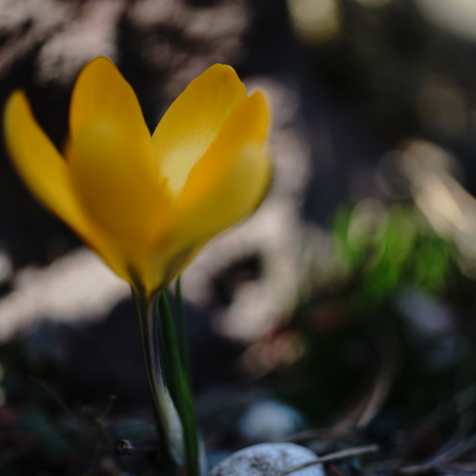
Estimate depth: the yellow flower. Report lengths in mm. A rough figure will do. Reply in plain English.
The camera is 78 mm from the yellow flower.
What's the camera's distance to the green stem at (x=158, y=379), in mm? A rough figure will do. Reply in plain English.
94 mm, roughly.
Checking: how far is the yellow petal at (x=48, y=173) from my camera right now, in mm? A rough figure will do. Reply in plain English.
That's 80 mm.
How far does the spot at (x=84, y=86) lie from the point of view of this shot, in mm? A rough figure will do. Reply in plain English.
Roughly 89 mm from the viewpoint.
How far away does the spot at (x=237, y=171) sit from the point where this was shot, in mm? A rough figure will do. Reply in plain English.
The depth is 74 mm.
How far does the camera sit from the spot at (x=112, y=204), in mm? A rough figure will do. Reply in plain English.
About 78 mm.
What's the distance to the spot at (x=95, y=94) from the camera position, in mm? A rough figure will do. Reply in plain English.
90 mm from the camera.
